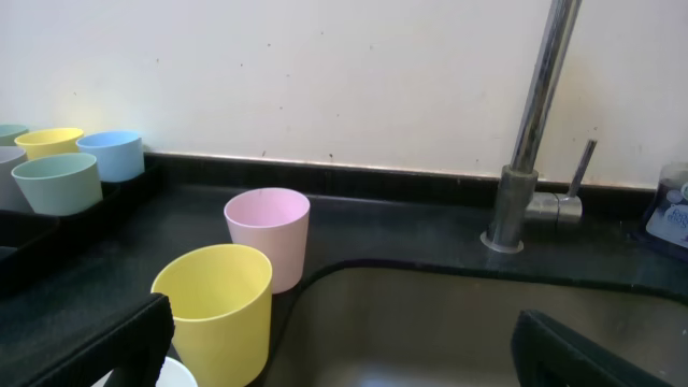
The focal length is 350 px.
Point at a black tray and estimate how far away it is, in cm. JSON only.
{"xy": [44, 240], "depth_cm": 33.9}
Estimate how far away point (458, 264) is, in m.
0.367
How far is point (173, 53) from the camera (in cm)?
45.6
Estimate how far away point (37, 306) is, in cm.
31.2
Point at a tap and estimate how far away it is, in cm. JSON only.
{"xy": [521, 204], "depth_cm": 36.3}
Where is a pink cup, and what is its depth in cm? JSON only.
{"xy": [266, 213], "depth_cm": 34.0}
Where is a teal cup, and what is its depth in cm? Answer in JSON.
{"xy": [58, 181], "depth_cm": 36.1}
